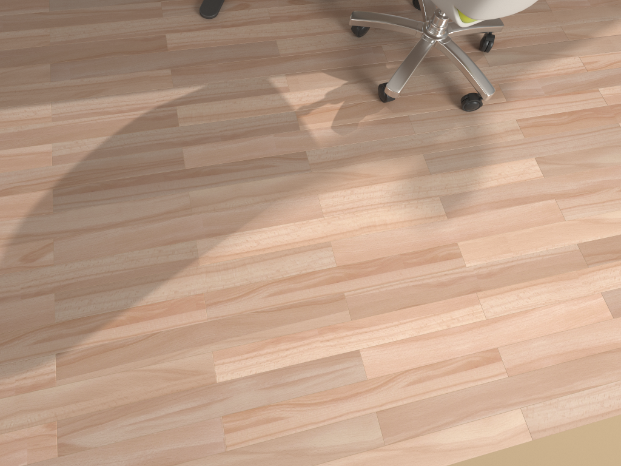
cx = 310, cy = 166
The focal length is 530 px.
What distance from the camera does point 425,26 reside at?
2000mm

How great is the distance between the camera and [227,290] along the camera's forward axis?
5.26 feet

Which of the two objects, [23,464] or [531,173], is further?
[531,173]

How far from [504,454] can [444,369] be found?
261 millimetres

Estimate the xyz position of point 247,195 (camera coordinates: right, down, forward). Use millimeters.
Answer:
(-209, 93, 1761)

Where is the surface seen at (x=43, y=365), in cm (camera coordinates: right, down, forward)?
(-72, 54, 145)

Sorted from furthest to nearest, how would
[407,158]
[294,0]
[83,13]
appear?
1. [294,0]
2. [83,13]
3. [407,158]

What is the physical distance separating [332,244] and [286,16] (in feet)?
3.23

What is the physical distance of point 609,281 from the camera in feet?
5.77

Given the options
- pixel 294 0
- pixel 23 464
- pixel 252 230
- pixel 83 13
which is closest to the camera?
pixel 23 464

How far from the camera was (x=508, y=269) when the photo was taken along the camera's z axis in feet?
5.70

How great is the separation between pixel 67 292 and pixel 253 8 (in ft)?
4.18

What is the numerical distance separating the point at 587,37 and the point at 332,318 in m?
1.67

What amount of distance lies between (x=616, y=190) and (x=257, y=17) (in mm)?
1505

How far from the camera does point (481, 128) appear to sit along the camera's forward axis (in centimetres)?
200

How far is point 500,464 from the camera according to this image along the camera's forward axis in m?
1.46

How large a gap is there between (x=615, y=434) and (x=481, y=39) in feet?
4.87

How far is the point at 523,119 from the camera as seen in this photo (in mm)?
2046

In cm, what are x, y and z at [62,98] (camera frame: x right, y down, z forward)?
(-86, -24, 186)

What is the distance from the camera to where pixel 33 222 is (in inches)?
64.4

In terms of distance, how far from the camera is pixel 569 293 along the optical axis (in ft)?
5.65

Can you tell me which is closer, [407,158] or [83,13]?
[407,158]

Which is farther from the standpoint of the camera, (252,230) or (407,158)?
(407,158)
